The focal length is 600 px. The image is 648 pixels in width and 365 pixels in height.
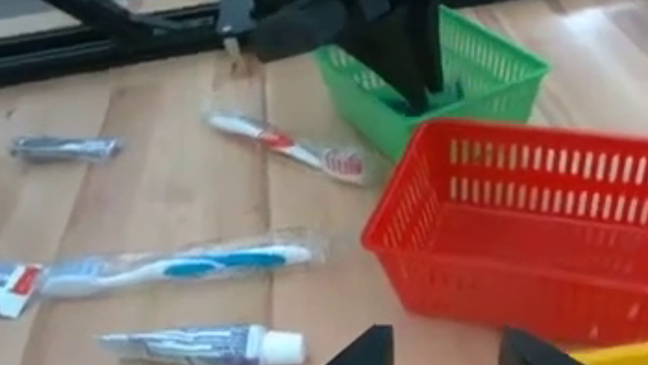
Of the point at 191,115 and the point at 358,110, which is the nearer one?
the point at 358,110

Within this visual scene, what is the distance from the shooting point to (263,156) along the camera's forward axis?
1.487ft

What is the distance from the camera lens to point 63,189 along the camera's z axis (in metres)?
0.464

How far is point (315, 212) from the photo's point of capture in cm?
39.2

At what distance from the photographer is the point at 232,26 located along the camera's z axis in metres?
0.597

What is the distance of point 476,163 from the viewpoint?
34.0cm

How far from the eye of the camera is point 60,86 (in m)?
0.607

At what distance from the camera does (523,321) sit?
0.268 metres

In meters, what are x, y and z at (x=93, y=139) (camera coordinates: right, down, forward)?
(-0.176, -0.031, 0.498)

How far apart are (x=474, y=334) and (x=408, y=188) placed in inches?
3.31

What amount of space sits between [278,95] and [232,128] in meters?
0.062

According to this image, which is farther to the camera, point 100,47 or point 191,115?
point 100,47

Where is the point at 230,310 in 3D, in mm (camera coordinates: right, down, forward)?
(-51, 71, 338)

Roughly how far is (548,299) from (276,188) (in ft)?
0.719

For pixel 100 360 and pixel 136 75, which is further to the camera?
pixel 136 75

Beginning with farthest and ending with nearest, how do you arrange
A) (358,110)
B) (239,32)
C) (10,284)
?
(239,32)
(358,110)
(10,284)

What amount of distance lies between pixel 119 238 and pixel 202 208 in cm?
5.5

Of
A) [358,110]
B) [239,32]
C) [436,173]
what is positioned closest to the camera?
[436,173]

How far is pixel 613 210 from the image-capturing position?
0.318 m

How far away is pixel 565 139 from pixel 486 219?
0.066 metres

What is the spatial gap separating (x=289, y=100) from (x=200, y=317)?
228 mm

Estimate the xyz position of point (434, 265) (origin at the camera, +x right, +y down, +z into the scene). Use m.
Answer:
(0.050, 0.037, 0.264)

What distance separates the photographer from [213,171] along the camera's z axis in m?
0.449
